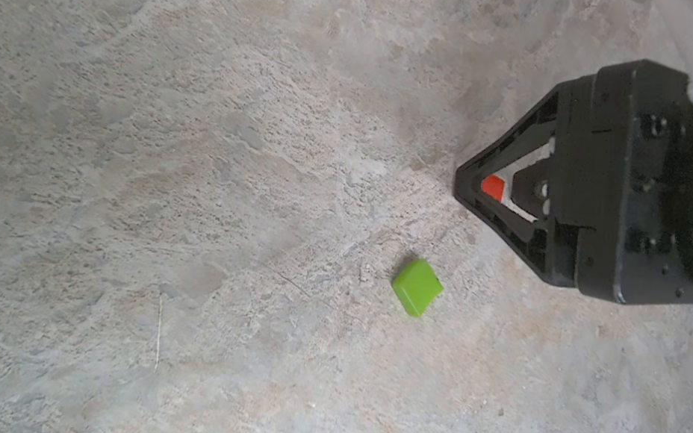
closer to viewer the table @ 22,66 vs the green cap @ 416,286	table
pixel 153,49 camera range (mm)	169
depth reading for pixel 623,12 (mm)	308
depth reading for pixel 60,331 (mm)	154
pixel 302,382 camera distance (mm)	195
